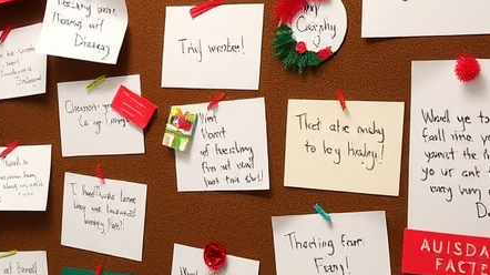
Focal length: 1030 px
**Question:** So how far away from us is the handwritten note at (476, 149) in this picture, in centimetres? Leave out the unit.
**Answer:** 110.3

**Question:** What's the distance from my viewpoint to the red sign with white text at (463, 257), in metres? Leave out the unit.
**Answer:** 1.105

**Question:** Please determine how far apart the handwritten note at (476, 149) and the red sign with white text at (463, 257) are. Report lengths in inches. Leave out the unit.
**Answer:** 4.6

